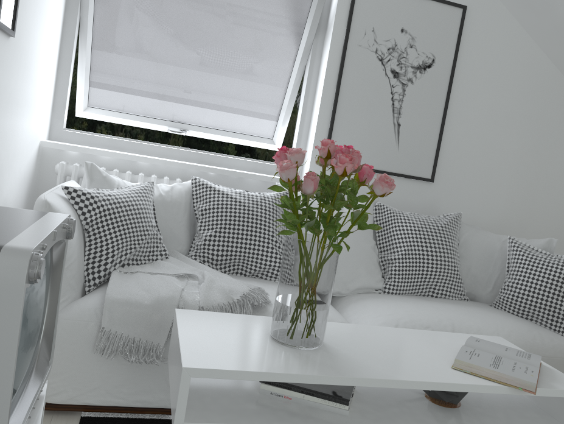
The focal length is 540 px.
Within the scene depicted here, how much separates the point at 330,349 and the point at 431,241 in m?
1.37

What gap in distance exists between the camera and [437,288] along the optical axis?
2.72 m

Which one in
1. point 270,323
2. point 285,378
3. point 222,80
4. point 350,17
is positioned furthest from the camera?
point 222,80

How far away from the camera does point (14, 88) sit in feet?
6.85

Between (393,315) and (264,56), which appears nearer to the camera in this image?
(393,315)

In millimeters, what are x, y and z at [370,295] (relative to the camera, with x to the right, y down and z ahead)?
(433, 404, 2623)

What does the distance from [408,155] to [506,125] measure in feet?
2.30

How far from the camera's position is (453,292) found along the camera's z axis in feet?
9.04

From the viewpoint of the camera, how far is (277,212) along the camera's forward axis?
2.64m

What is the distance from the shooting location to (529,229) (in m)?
3.53

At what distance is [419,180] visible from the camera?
3.28m

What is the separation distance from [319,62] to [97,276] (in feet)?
6.00

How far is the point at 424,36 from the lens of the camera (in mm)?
3167

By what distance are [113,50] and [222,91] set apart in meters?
0.67

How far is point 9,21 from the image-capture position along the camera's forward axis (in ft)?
6.12

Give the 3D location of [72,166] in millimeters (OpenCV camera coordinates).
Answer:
(-1054, -229, 2736)

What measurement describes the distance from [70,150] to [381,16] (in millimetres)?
1868

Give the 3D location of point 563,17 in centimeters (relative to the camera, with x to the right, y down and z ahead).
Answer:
(158, -109, 299)

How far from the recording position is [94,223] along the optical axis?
2.13 m

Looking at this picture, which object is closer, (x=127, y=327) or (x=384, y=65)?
(x=127, y=327)

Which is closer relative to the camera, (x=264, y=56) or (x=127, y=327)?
(x=127, y=327)

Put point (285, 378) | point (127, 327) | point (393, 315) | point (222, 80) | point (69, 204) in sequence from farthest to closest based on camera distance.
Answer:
point (222, 80)
point (393, 315)
point (69, 204)
point (127, 327)
point (285, 378)

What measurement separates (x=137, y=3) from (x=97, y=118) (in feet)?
2.46
